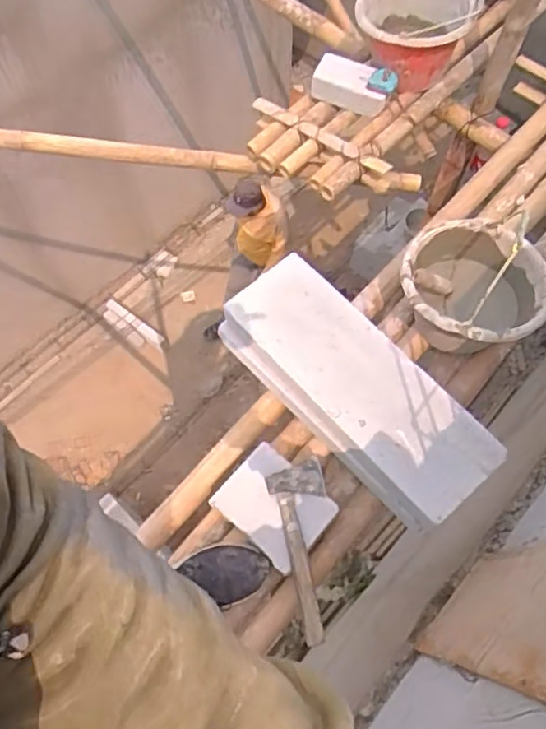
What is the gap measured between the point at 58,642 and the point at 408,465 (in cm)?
97.1

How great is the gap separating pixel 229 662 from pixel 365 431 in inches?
36.25

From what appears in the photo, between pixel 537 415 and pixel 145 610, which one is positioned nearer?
pixel 145 610

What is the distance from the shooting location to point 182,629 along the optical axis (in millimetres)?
307

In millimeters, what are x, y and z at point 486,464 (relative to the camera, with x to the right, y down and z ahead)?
(390, 182, 1161)

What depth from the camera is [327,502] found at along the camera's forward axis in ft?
4.095

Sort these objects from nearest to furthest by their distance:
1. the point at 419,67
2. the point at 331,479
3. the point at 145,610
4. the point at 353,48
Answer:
the point at 145,610, the point at 331,479, the point at 419,67, the point at 353,48

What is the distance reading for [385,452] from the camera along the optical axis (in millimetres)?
1195

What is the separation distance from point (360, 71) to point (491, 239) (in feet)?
2.222

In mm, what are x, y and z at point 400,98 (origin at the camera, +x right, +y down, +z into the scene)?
(348, -722, 1696)

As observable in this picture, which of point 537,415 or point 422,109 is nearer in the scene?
point 422,109

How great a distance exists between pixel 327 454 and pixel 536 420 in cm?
145.2

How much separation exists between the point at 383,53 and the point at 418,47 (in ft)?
0.289

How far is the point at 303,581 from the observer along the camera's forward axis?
3.808ft

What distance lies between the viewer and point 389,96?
1.687 meters

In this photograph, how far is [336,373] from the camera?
126.4 centimetres

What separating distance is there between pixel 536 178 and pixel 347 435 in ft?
3.001

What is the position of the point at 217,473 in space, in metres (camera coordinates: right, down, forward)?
(-0.117, 0.231, 1.365)

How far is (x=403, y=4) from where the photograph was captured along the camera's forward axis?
1.723 m

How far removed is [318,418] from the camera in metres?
1.251

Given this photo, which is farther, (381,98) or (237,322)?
(381,98)

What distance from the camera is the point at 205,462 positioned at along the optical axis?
138.3 centimetres

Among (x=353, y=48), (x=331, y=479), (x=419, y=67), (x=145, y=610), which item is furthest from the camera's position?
(x=353, y=48)
